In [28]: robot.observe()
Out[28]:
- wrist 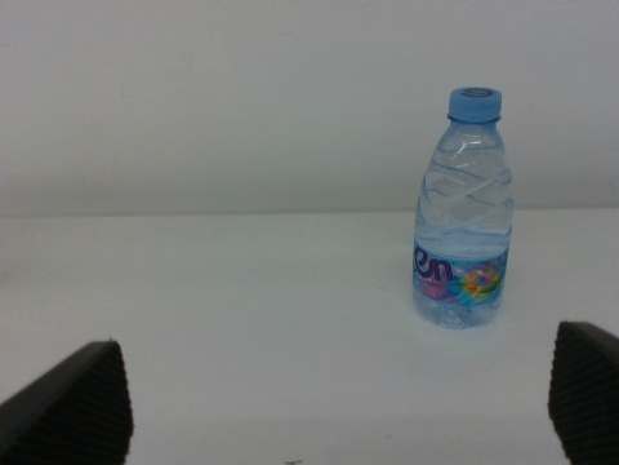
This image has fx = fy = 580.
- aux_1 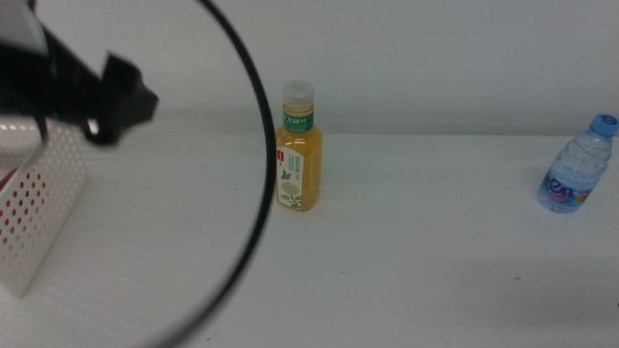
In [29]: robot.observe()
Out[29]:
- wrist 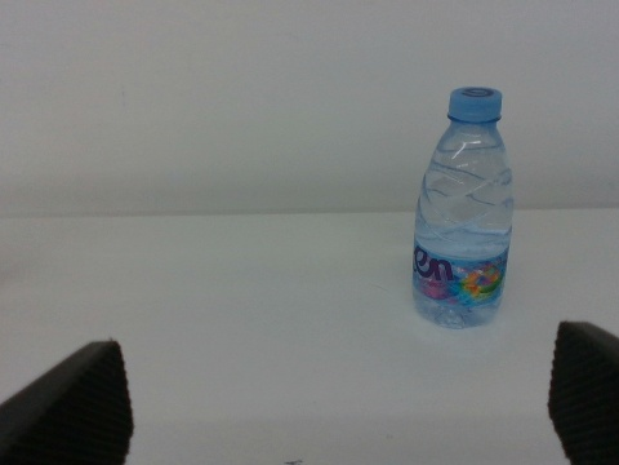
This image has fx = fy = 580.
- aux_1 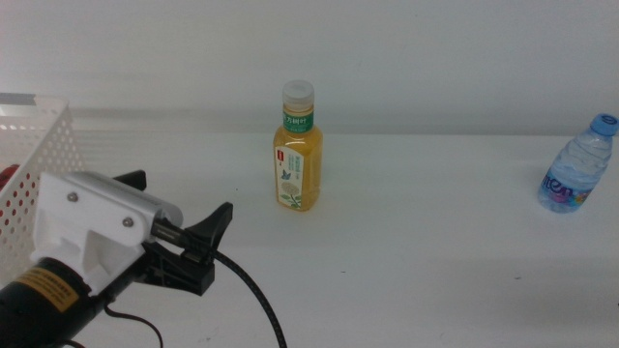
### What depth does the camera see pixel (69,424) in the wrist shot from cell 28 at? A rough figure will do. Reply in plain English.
Around 0.10 m.

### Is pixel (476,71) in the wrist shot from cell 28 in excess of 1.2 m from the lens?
no

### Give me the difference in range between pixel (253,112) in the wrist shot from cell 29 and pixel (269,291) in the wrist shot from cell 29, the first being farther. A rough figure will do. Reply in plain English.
I'd say 0.14 m.

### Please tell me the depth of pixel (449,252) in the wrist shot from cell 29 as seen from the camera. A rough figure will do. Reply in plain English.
Roughly 0.38 m from the viewpoint.

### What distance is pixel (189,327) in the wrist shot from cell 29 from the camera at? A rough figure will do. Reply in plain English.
0.44 m from the camera.

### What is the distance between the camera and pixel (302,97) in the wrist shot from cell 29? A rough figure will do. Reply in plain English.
Depth: 0.61 m.

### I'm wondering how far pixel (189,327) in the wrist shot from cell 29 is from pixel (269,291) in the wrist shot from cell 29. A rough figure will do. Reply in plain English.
Around 0.07 m, point to point.

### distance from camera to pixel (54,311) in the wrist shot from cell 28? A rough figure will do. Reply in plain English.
Somewhere near 0.46 m.

